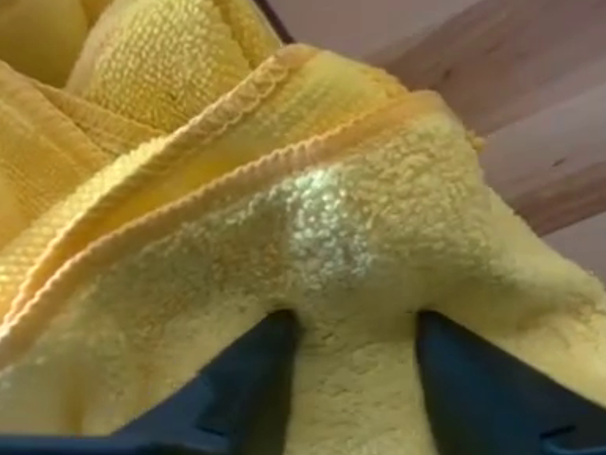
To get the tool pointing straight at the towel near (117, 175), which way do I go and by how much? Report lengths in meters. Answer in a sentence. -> Move 0.047m to the left and 0.036m up to align with the towel near (117, 175).
